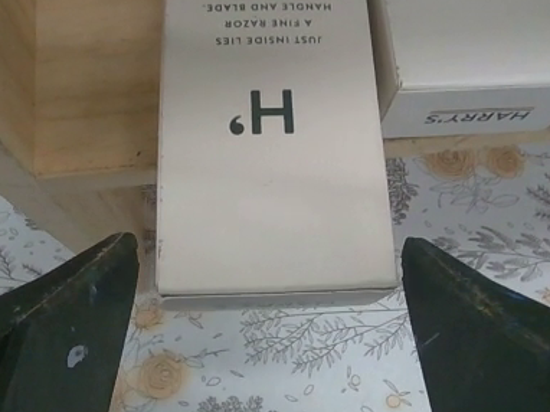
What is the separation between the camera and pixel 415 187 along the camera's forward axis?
40.4 cm

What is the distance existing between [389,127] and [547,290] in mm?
279

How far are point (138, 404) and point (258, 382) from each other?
0.075 m

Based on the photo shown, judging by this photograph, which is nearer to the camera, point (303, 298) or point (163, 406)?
point (303, 298)

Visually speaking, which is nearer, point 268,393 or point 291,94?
point 291,94

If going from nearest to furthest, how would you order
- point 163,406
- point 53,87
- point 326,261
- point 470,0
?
1. point 326,261
2. point 470,0
3. point 53,87
4. point 163,406

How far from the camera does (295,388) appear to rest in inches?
14.13

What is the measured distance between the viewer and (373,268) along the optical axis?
13.1 centimetres

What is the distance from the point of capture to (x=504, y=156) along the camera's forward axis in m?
0.415

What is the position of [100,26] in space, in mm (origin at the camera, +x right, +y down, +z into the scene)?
(-58, -60, 185)

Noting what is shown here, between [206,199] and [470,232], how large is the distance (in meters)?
0.304

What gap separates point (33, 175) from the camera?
16.8cm

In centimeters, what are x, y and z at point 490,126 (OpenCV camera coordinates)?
(6.6, -2.4, 17.1)

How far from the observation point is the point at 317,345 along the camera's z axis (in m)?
0.367

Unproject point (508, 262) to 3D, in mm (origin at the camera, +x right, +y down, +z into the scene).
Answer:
(161, 39, 390)

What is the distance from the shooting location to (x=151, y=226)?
0.386 m

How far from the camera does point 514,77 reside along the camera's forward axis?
14.8cm

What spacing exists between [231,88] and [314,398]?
26.5 centimetres

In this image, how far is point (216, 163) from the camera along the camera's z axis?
5.36 inches

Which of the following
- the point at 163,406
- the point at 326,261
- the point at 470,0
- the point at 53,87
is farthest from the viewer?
the point at 163,406

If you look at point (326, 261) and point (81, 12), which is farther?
point (81, 12)

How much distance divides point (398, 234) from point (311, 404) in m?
0.126
